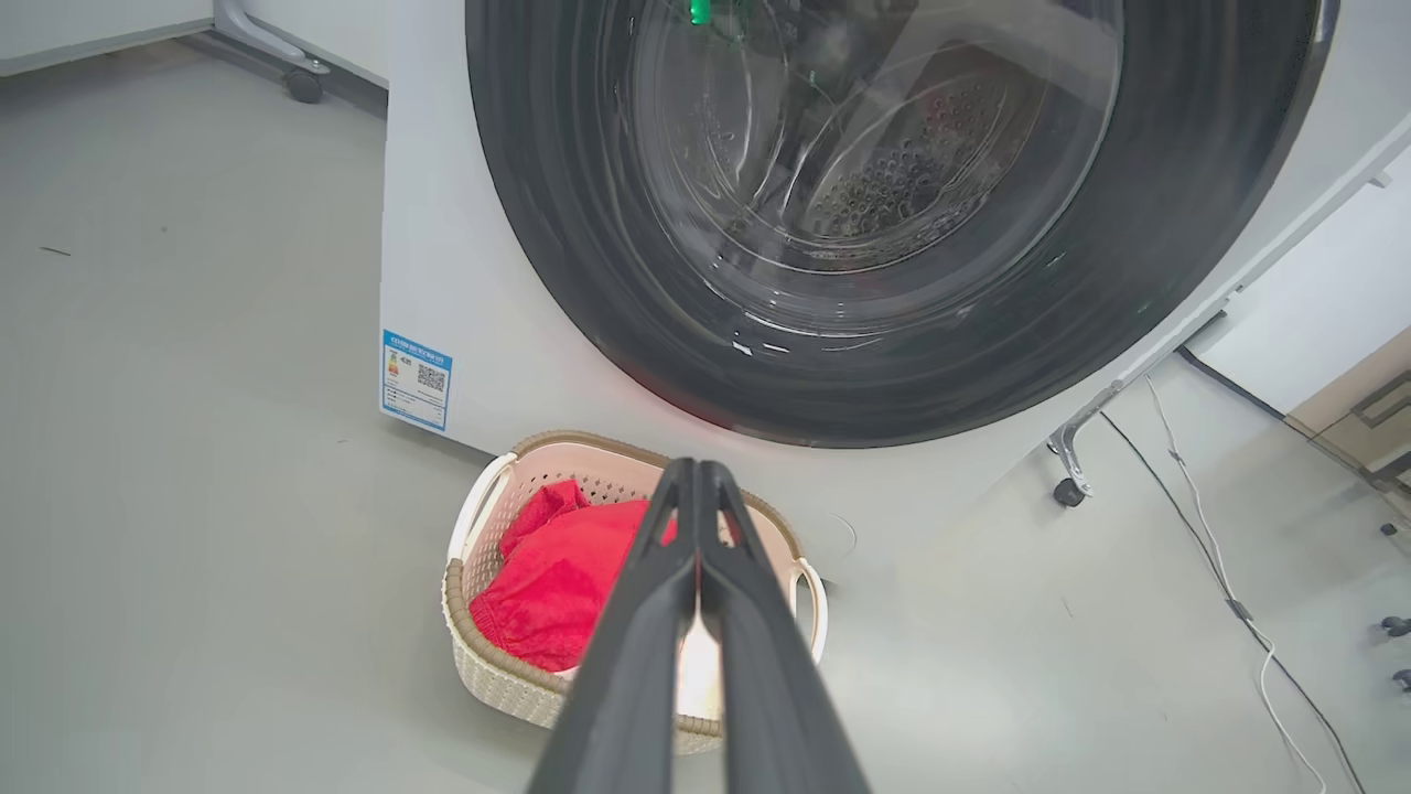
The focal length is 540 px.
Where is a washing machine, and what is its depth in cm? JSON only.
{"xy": [698, 293], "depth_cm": 40.7}
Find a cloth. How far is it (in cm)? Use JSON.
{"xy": [566, 544], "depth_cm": 41.9}
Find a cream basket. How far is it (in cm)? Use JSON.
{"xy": [614, 470], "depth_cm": 49.1}
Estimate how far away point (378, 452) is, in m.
0.508
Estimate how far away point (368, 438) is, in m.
0.510
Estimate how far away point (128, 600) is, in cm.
34.7
